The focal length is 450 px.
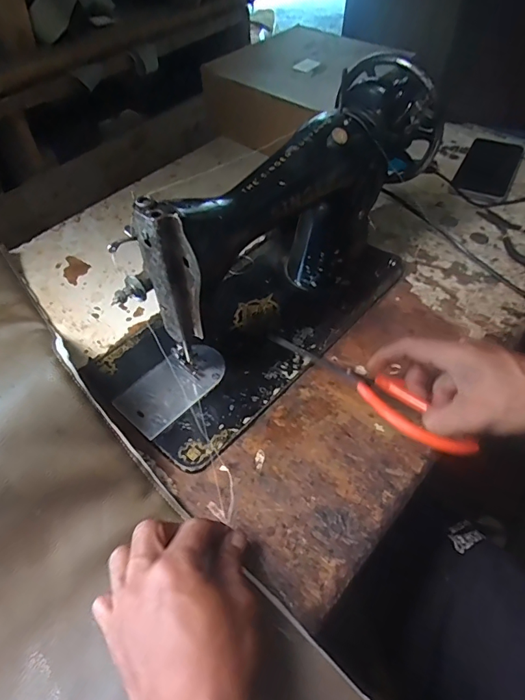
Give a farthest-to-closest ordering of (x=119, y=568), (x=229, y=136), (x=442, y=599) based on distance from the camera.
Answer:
(x=229, y=136)
(x=442, y=599)
(x=119, y=568)

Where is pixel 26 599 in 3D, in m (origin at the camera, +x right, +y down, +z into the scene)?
(-0.170, 0.180, 0.322)

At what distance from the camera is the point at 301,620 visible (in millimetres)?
324

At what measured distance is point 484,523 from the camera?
107.3 centimetres

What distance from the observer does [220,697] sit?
23.3 centimetres

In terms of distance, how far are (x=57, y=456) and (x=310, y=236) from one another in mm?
340

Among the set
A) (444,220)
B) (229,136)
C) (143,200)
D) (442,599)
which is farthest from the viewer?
(229,136)

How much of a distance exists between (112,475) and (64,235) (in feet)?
1.317

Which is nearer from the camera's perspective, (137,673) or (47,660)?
(137,673)

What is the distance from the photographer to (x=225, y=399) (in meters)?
0.449

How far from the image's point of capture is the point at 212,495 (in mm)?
387

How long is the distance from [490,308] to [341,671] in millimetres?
400

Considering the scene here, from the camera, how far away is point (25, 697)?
295 mm

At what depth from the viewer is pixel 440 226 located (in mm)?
606

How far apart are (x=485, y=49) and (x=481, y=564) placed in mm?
868

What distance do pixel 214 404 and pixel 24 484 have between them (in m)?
0.177

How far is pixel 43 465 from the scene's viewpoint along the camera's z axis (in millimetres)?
337

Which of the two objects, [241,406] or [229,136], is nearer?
[241,406]

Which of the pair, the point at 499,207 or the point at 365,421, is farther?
the point at 499,207

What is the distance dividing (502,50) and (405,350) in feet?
2.437

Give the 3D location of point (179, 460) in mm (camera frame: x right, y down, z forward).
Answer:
(-76, 101, 410)

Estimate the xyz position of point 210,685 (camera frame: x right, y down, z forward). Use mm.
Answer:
(-28, 177, 235)

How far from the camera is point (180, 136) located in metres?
0.840
